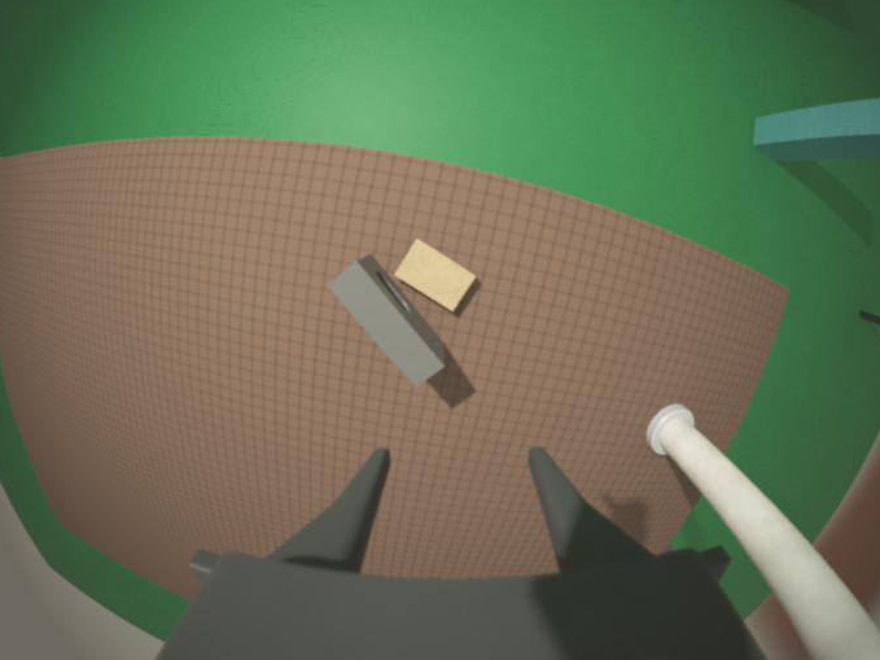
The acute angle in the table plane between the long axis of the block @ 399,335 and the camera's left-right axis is 52 degrees.
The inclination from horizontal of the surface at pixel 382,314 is 0 degrees.
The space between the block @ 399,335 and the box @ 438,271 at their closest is 0.3 inches.
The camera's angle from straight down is 17 degrees.
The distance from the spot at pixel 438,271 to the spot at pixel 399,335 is 3.8 inches.
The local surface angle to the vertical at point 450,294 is 90 degrees.
